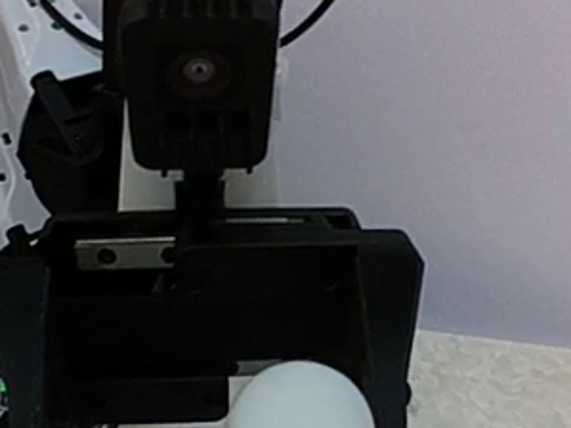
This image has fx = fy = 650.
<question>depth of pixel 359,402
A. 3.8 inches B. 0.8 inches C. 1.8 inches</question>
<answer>A</answer>
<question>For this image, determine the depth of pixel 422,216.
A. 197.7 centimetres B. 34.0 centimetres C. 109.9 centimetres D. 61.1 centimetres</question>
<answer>D</answer>
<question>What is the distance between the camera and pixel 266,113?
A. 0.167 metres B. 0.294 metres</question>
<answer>A</answer>
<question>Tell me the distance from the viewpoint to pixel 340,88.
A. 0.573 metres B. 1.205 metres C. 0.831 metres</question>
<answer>A</answer>
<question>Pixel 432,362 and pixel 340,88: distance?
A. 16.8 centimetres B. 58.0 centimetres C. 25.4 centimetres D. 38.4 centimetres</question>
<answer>C</answer>
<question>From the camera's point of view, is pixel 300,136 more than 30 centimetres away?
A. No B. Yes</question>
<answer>B</answer>
